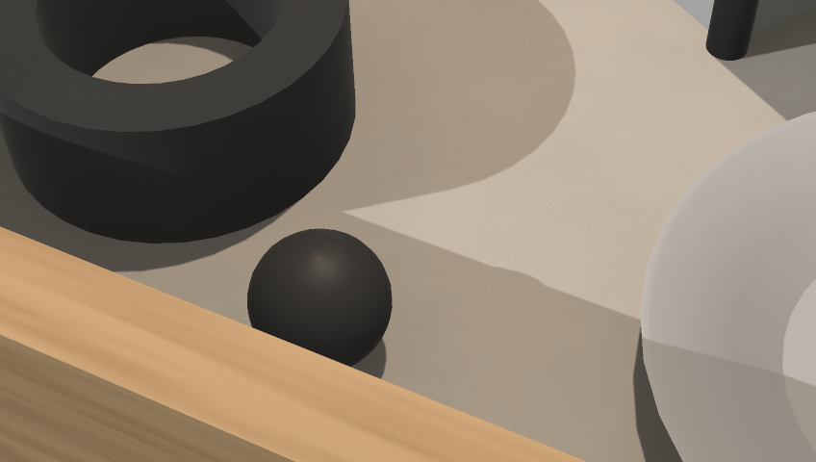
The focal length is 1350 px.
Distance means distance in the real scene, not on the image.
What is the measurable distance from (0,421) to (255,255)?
153 mm

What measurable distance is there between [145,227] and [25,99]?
5.2 cm

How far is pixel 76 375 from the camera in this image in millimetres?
229

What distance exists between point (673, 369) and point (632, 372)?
0.024m

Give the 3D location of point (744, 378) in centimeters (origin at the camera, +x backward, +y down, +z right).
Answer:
(-36.3, 4.0, 9.1)

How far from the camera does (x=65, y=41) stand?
0.439 m

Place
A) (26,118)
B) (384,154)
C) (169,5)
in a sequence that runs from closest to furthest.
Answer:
(26,118) < (384,154) < (169,5)

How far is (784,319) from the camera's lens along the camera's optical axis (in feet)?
1.253

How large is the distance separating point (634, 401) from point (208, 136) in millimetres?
140

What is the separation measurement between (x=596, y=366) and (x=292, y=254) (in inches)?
3.62

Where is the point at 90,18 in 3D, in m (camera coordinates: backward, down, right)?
(-0.447, -0.071, -0.105)

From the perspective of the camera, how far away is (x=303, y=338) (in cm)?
35.2

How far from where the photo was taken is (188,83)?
38.7cm

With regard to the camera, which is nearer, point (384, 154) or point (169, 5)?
point (384, 154)

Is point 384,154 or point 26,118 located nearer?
point 26,118

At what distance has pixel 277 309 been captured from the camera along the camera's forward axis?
353mm

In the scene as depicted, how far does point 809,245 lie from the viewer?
0.396 meters

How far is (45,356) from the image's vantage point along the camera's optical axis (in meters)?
0.230

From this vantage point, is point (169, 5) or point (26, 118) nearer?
point (26, 118)

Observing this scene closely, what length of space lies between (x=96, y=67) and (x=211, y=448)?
0.866 ft

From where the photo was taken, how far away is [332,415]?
220 millimetres

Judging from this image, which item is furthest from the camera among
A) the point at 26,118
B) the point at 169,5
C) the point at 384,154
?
the point at 169,5

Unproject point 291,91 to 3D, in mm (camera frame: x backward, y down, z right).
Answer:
(-388, -40, -34)
